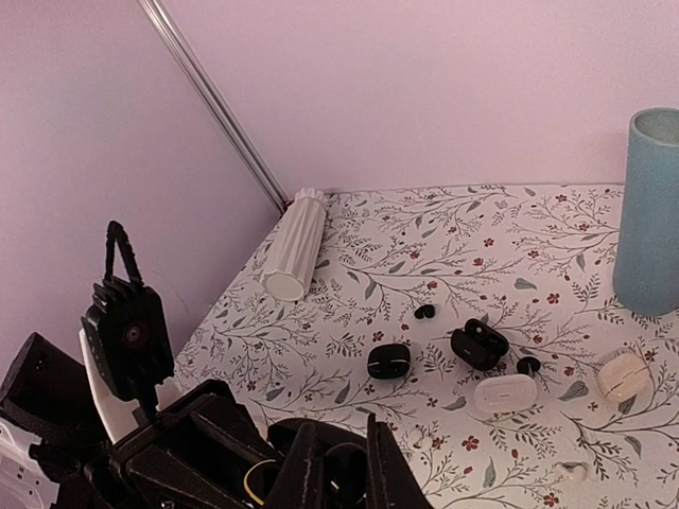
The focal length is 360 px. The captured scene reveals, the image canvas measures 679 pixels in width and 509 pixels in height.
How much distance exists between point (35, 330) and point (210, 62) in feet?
2.123

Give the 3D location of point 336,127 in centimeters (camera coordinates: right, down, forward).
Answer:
(-0.7, -24.2, 67.7)

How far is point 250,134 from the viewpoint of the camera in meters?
0.801

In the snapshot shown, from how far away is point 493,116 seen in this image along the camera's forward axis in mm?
501

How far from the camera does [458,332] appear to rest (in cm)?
39.8

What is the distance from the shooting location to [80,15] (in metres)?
0.481

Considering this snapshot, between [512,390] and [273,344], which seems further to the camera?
[273,344]

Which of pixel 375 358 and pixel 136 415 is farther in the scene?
pixel 375 358

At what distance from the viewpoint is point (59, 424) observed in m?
0.159

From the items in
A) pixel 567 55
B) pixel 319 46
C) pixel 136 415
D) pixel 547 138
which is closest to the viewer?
pixel 136 415

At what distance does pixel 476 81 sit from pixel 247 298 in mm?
555

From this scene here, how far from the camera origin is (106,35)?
1.760ft

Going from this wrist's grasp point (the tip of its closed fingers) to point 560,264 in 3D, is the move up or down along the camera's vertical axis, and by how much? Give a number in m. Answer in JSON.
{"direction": "up", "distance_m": 0.036}

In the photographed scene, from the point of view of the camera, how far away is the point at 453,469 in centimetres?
30.8

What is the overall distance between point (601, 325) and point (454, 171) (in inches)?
14.81

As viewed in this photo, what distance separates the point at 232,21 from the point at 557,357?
2.475 ft

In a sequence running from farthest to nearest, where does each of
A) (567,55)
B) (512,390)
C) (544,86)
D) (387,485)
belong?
1. (544,86)
2. (567,55)
3. (512,390)
4. (387,485)

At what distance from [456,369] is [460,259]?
0.584ft

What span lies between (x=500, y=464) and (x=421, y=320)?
0.713 feet

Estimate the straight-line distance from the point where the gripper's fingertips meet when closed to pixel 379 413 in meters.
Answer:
0.333

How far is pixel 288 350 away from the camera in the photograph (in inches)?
21.08

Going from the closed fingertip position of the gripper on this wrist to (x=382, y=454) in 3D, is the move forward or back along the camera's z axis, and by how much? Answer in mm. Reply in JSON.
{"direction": "back", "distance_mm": 20}

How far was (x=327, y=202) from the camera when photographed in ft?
2.639

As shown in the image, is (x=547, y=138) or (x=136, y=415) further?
(x=547, y=138)

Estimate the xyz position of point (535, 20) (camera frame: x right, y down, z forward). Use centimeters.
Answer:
(25.4, -30.3, 35.9)

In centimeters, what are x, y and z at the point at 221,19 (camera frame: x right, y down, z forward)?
(-23.5, -45.8, 58.6)

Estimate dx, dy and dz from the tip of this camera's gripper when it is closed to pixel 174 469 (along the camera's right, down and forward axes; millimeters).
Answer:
(-74, 42, 33)
